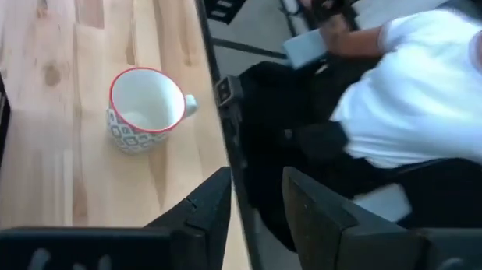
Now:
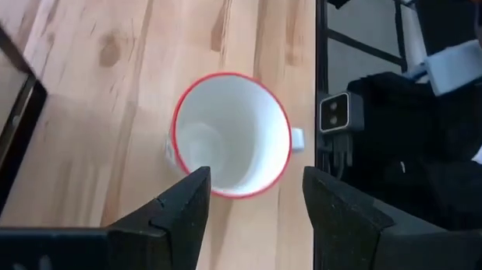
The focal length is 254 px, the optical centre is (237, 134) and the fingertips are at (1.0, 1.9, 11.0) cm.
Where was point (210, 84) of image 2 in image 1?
[127, 77]
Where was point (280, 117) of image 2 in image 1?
[176, 90]
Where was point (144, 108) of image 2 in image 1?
[88, 109]
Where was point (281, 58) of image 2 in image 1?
[181, 63]
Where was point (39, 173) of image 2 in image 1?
[18, 167]
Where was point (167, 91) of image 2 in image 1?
[102, 96]
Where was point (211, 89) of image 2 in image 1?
[131, 80]
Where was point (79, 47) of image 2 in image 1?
[27, 76]
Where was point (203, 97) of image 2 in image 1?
[128, 85]
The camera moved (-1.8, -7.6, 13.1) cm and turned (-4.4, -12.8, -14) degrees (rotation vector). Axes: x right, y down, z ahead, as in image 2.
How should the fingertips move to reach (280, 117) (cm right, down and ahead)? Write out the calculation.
Same point in image 1: (176, 90)
Lens distortion: small
With the camera's turn undone = (176, 90) rotated by (4.4, 12.8, 14) degrees = (247, 64)
Disparity in y = 64 - 117 = -53 px
Pixels from centre = 64 - 134 = -70 px
Depth = (focal length * move down - pixels from centre * move ahead) / disparity = (254 * (-7.6) - (-70) * 13.1) / (-53) = (-1930.4 - (-917)) / (-53) = -1013.4 / (-53) = 19.1 cm
Right of the camera = (x - centre x) * depth / focal length = (280 - 237) * 19.1 / 254 = 3.2 cm
Down from the camera = (y - centre y) * depth / focal length = (117 - 134) * 19.1 / 254 = -1.3 cm
From the fingertips = (right, down, depth) - fingertips = (3.2, -1.3, 19.1) - (1.0, 1.9, 11.0) = (2.2, -3.2, 8.1) cm
Between the fingers? no
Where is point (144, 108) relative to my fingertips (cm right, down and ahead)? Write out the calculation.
Same point in image 1: (88, 109)
Lens distortion: small
With the camera's turn undone = (88, 109) rotated by (4.4, 12.8, 14) degrees = (166, 66)
Disparity in y = 66 - 108 = -42 px
Pixels from centre = 66 - 134 = -68 px
Depth = (focal length * move down - pixels from centre * move ahead) / disparity = (254 * (-7.6) - (-68) * 13.1) / (-42) = (-1930.4 - (-890.8)) / (-42) = -1039.6 / (-42) = 24.8 cm
Right of the camera = (x - centre x) * depth / focal length = (144 - 237) * 24.8 / 254 = -9.1 cm
Down from the camera = (y - centre y) * depth / focal length = (108 - 134) * 24.8 / 254 = -2.5 cm
From the fingertips = (right, down, depth) - fingertips = (-9.1, -2.5, 24.8) - (1.0, 1.9, 11.0) = (-10.1, -4.4, 13.8) cm
Between the fingers? no
